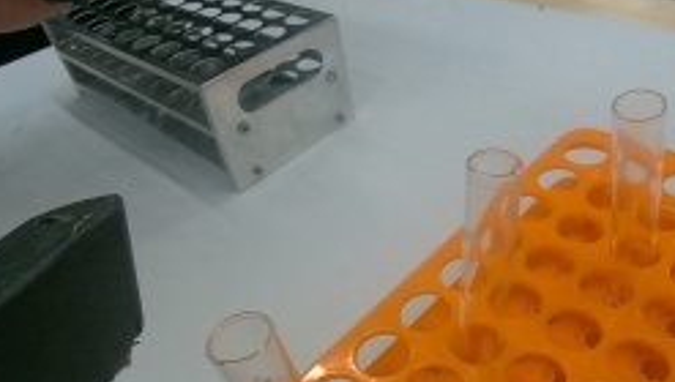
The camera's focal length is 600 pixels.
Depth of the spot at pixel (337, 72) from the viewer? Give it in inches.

15.3

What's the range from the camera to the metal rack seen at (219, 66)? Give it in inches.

13.4

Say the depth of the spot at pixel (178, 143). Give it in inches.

16.9

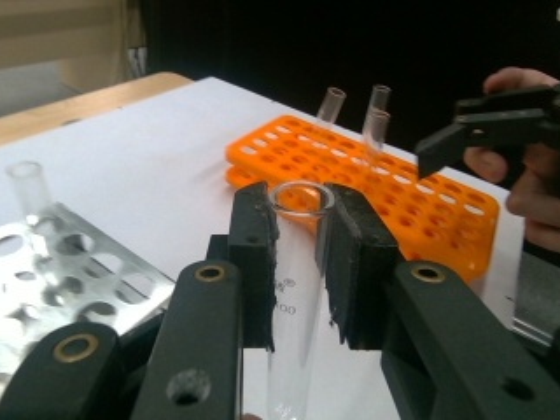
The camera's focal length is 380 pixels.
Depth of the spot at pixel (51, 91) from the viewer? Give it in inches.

75.7

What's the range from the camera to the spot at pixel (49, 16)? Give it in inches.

55.3

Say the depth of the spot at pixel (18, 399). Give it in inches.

1.9

